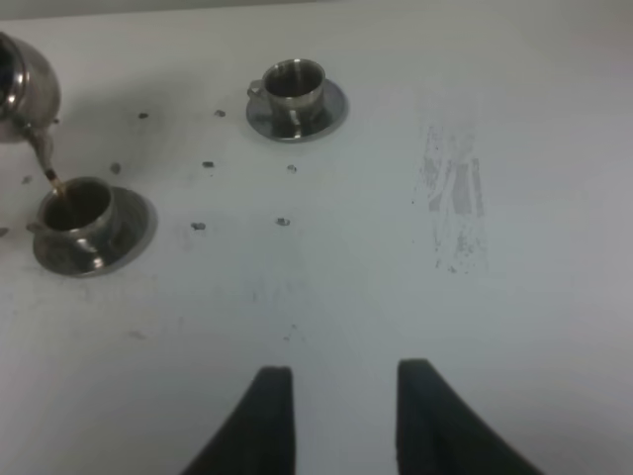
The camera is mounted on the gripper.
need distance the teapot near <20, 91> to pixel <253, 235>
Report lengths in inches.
7.6

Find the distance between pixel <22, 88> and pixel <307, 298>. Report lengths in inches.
9.3

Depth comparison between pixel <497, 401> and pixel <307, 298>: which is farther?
pixel <307, 298>

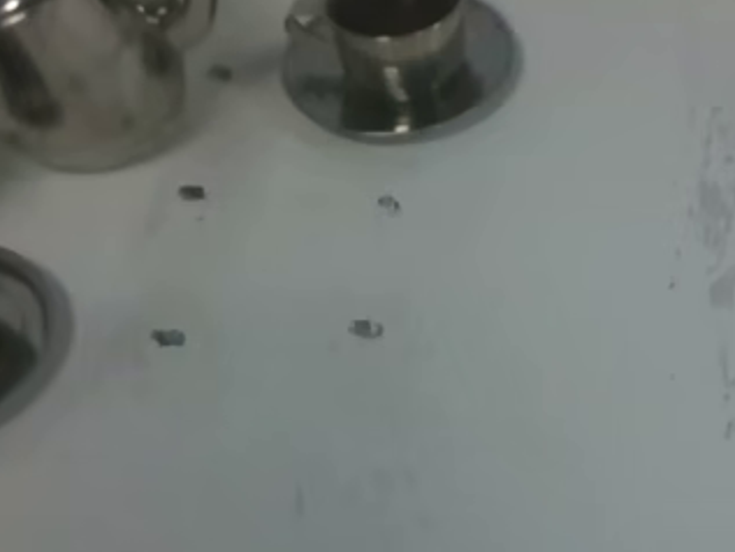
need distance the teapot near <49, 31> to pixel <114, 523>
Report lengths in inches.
6.9

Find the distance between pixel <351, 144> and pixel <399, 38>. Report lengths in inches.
1.9

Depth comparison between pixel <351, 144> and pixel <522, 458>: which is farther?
pixel <351, 144>

